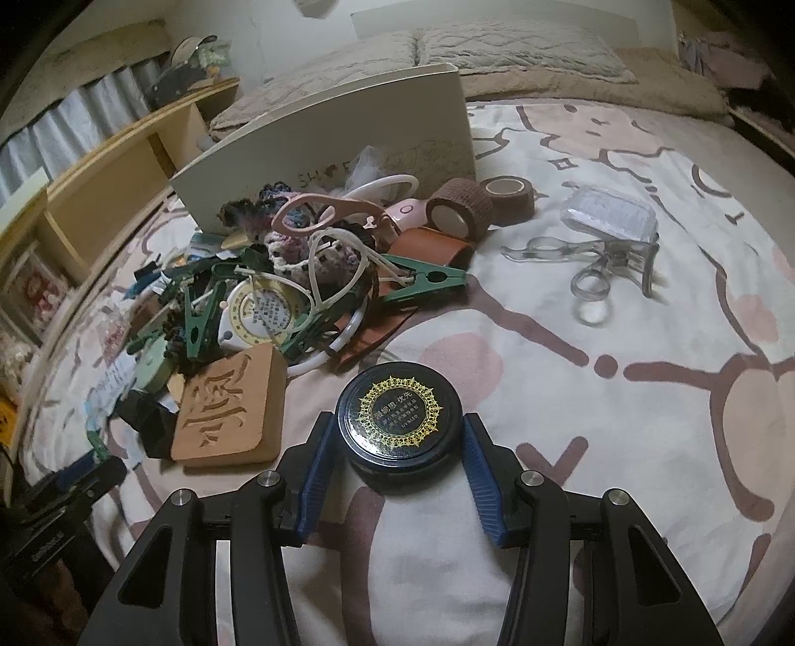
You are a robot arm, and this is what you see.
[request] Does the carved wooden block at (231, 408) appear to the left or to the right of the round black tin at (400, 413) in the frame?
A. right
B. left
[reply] B
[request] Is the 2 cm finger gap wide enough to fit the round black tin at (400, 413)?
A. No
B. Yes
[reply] A
